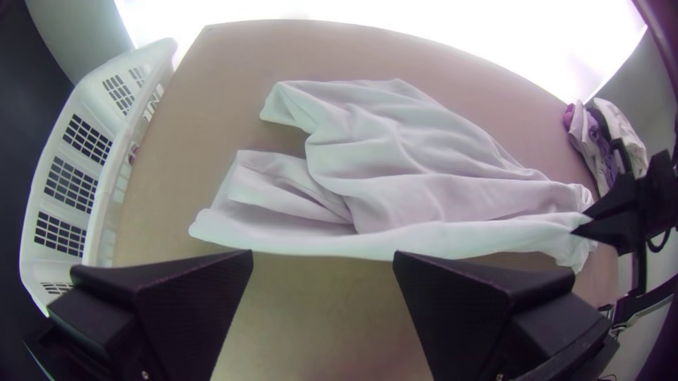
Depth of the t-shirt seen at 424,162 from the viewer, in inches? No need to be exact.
Looks like 11 in.
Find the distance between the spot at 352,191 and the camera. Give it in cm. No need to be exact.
23 cm or so.
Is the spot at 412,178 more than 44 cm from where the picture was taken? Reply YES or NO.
NO.
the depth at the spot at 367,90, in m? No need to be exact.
Somewhere near 0.31 m.
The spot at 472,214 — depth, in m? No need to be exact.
It's about 0.23 m away.
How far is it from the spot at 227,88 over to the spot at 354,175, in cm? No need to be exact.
roughly 24 cm
